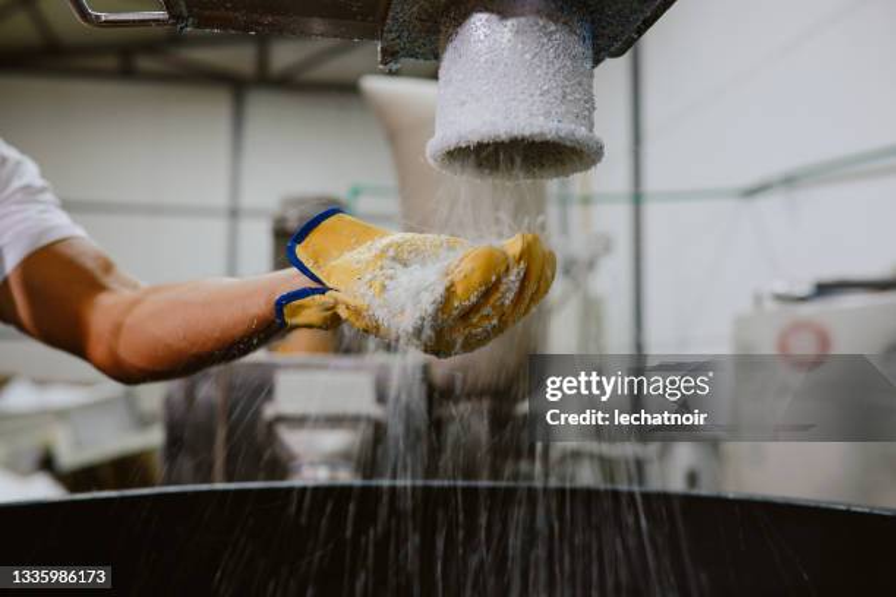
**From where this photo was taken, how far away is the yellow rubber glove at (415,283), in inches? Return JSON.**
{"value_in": 30.6}

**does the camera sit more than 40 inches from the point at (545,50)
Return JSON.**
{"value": false}

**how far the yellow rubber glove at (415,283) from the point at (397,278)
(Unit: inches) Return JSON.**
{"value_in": 0.8}

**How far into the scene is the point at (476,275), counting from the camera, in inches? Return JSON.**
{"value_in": 29.0}

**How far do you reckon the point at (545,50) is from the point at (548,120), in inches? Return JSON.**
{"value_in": 2.0}

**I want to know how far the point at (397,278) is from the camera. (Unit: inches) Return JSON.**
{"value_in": 31.2}

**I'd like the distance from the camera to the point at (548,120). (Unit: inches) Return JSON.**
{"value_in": 27.2}

